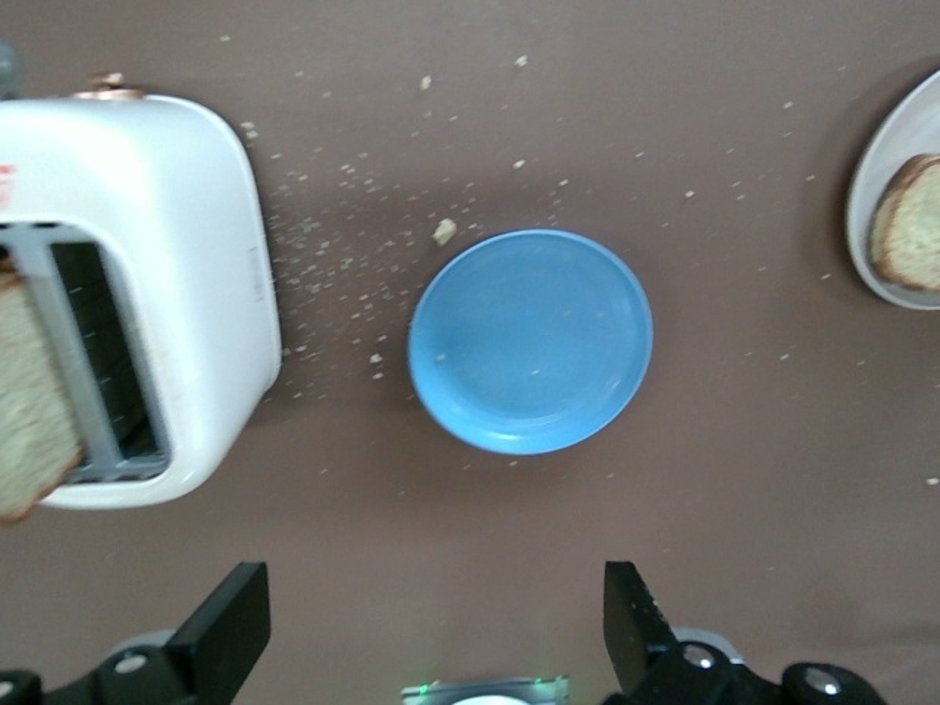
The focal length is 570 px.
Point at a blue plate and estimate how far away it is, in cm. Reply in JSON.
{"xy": [530, 341], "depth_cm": 47.7}
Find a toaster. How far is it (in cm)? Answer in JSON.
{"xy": [132, 231], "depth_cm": 27.2}
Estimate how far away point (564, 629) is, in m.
0.63
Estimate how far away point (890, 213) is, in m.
0.43
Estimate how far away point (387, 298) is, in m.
0.46
